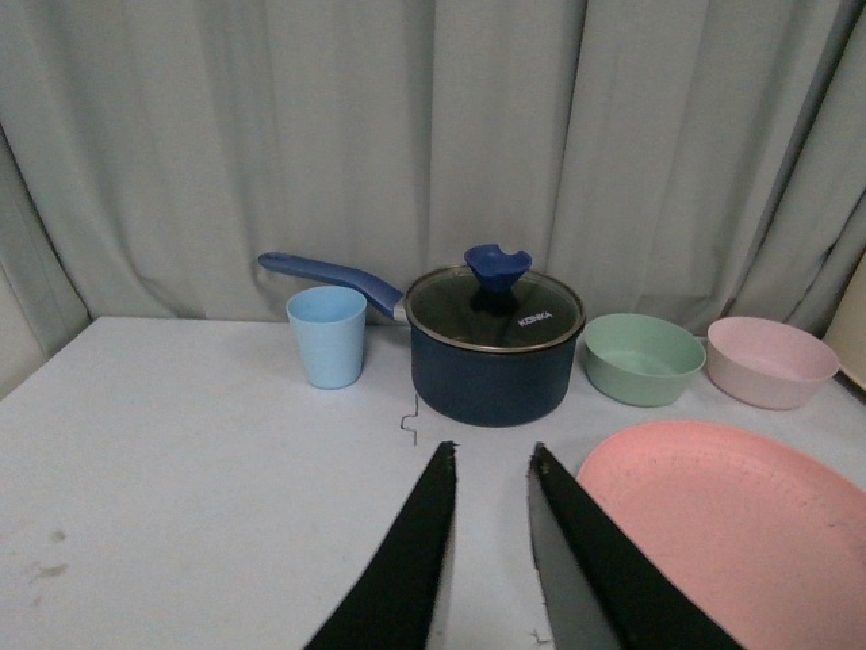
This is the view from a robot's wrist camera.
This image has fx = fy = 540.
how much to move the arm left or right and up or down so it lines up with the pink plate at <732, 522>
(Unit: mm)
215 mm right and 253 mm down
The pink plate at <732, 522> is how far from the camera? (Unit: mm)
400 mm
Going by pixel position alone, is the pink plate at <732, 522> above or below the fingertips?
below
